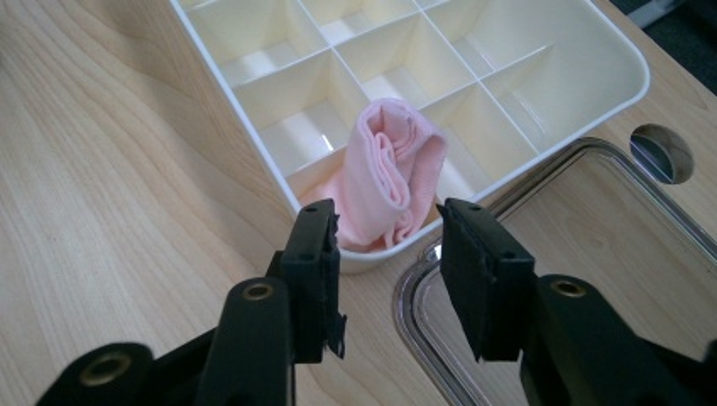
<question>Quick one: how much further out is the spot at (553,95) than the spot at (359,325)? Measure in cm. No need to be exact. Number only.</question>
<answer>4</answer>
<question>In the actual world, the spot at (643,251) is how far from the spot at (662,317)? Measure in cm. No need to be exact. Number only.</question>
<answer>4</answer>
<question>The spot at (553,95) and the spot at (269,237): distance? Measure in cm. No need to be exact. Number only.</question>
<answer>20</answer>
